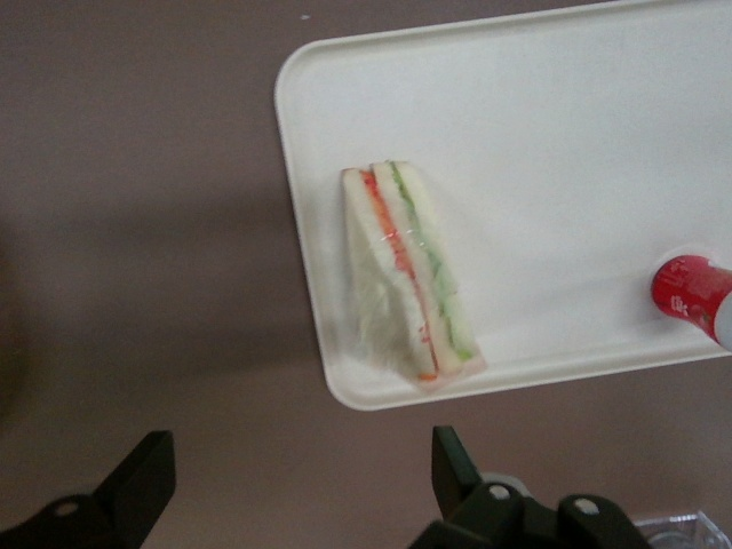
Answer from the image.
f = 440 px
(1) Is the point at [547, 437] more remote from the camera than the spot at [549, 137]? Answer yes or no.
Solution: yes
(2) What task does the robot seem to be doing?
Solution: It seems to be arranging food and drink items on a tray.
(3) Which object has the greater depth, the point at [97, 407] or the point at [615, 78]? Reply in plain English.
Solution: That would be the point at [97, 407].
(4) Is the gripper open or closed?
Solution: It is open.
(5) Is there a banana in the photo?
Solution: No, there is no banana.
